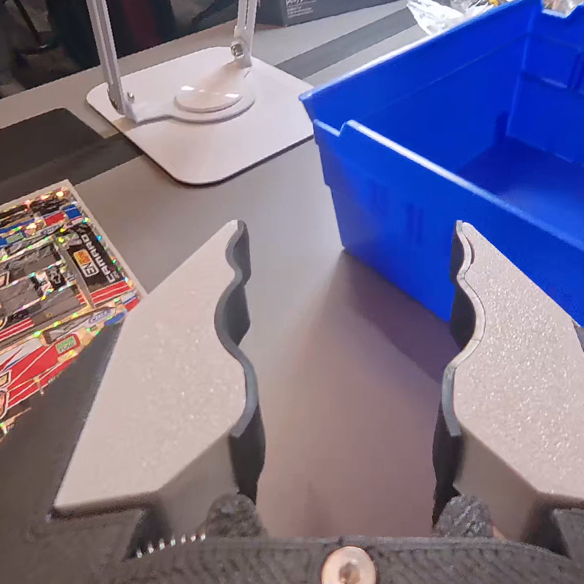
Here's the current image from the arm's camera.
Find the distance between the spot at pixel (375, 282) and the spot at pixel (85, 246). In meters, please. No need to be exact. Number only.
0.19
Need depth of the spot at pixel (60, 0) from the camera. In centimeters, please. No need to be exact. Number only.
179
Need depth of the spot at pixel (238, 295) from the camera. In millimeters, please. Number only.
107
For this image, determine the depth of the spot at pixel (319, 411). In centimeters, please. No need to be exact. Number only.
22
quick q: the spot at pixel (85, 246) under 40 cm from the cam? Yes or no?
yes
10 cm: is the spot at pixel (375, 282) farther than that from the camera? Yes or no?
yes
